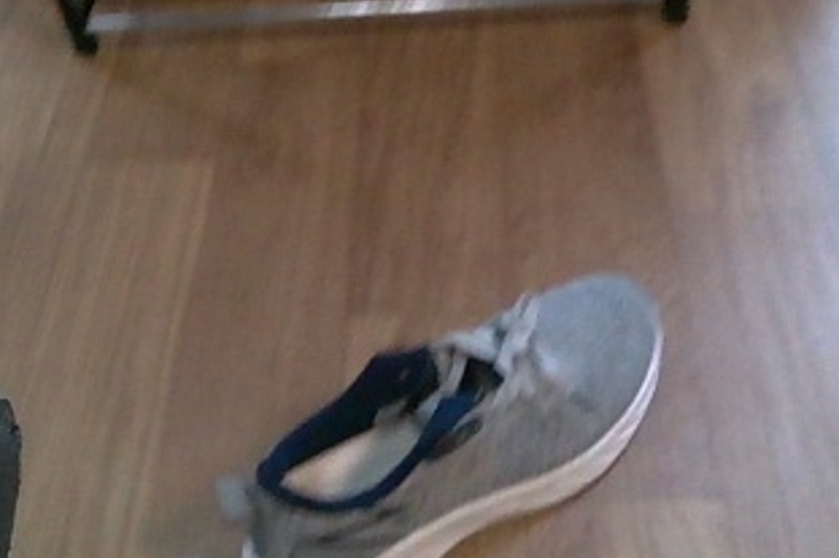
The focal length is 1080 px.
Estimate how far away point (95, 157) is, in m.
0.811
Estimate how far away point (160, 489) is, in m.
0.614
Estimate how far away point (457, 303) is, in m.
0.682
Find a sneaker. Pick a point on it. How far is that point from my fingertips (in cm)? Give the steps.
Where the fingertips would meet: pixel (462, 439), depth: about 10.0 cm
Sneaker: pixel (481, 427), depth: about 55.2 cm
Ahead = object depth - fingertip depth = 55.2 - 10.0 = 45.2 cm
Right of the fingertips: about 4.5 cm
Down from the fingertips: about 9.5 cm
Total distance = sqrt(ahead^2 + right^2 + down^2) = sqrt(45.2^2 + 4.5^2 + 9.5^2) = 46.4 cm
